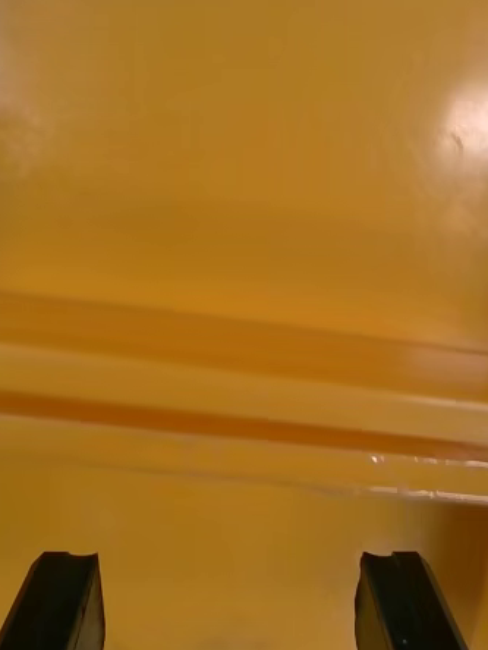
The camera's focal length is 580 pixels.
### Depth estimate for point <251, 27>, please.
around 227 mm

### I'm checking: point <100, 82> further than 90 mm from the camera?
yes

### Is the camera closer to point <350, 567> than to the orange bin seen at <245, 113>?
no

### How far do you reckon the orange bin seen at <245, 113> is from point <383, 329>?
around 111 mm

